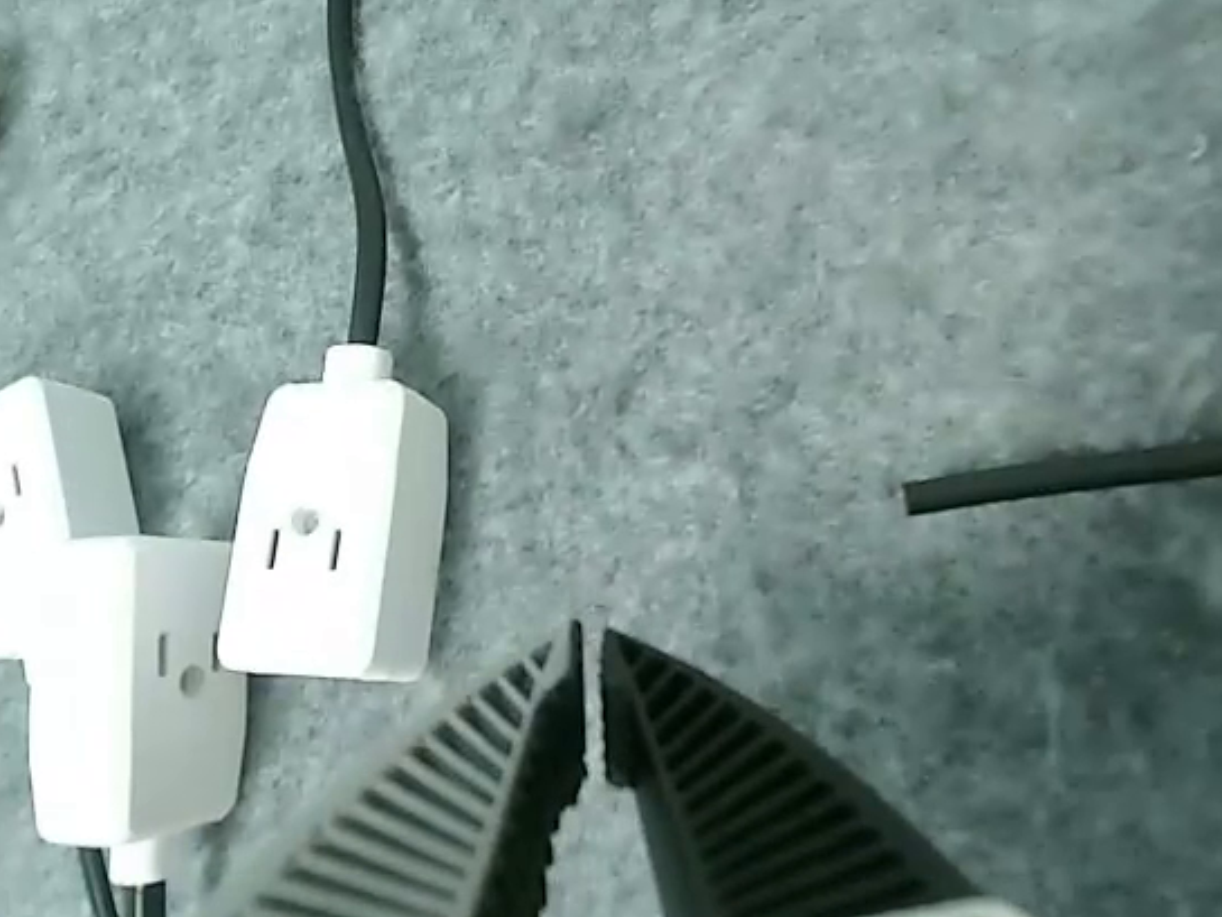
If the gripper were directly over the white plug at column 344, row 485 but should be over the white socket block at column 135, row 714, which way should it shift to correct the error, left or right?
left
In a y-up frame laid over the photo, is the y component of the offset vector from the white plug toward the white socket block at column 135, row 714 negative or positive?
negative
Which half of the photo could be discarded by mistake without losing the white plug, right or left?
right
